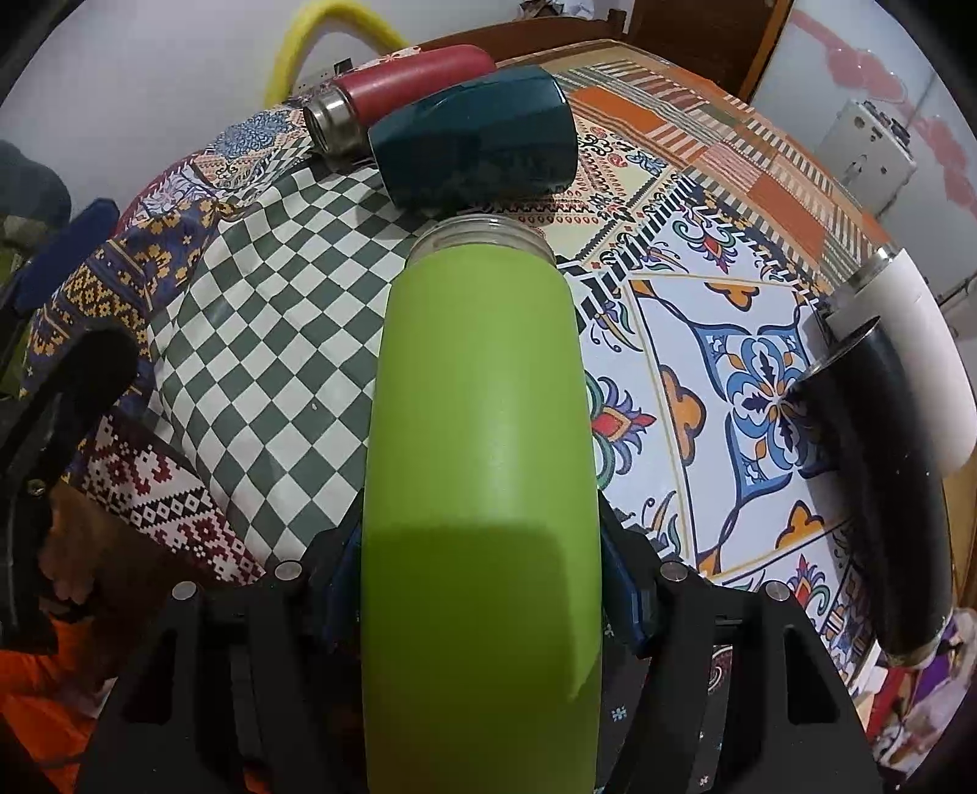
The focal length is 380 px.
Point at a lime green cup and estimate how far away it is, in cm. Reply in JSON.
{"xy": [483, 539], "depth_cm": 7.3}
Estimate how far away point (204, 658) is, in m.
0.05
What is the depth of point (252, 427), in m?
0.14
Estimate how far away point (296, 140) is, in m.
0.26
